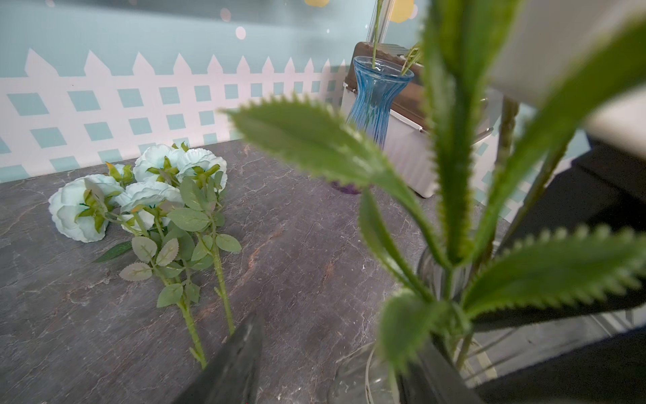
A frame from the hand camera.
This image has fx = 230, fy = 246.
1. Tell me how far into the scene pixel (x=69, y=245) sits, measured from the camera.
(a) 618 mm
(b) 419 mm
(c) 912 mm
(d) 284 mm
(d) 284 mm
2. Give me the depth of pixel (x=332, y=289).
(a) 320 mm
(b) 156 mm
(a) 320 mm
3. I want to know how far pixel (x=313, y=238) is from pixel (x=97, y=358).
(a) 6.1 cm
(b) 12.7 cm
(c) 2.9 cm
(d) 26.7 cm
(d) 26.7 cm
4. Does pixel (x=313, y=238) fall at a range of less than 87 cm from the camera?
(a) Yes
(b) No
(a) Yes
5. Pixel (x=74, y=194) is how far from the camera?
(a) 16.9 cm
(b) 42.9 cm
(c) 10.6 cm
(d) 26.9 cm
(d) 26.9 cm
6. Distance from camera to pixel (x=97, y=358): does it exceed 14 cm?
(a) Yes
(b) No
(a) Yes
